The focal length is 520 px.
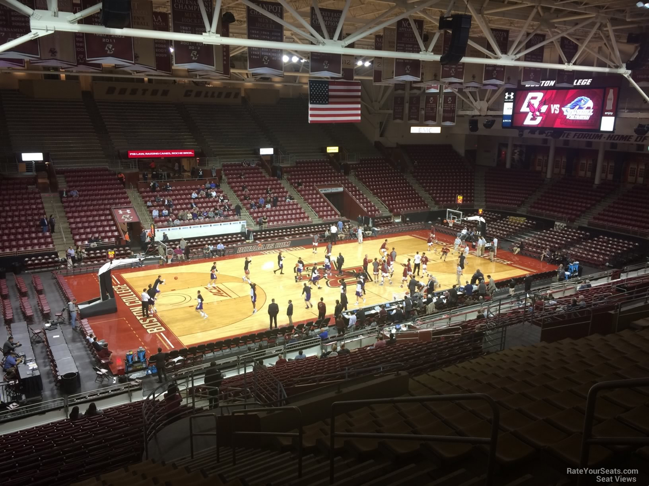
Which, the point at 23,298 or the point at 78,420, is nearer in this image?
the point at 78,420

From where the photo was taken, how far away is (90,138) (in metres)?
34.3

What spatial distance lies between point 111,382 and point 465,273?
18.0 metres

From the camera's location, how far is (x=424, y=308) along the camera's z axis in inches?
789

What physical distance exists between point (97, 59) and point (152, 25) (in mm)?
1702

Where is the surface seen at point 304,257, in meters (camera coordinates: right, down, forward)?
(-1.15, 0.83, 29.80)

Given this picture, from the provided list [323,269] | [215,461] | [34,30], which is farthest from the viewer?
[323,269]

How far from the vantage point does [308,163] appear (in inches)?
1581

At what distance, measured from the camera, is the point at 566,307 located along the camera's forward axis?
1478 cm

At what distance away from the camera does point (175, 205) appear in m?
32.2

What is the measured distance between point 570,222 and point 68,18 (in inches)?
1206

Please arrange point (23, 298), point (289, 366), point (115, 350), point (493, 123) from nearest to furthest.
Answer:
1. point (289, 366)
2. point (115, 350)
3. point (23, 298)
4. point (493, 123)

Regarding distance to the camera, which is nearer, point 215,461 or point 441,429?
point 441,429

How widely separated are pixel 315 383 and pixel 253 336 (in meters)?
8.44

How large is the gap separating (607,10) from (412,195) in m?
21.4

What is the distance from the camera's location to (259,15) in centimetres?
1519

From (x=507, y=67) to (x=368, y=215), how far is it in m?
13.1

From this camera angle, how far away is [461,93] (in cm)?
3706

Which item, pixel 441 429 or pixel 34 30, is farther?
pixel 34 30

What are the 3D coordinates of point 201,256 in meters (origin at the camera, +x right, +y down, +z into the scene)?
(-7.02, 0.76, 29.69)

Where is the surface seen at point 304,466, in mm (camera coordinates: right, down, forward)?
(-222, 2525, 5891)

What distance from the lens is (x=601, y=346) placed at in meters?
9.70

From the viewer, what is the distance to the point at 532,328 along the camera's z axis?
14.3 meters
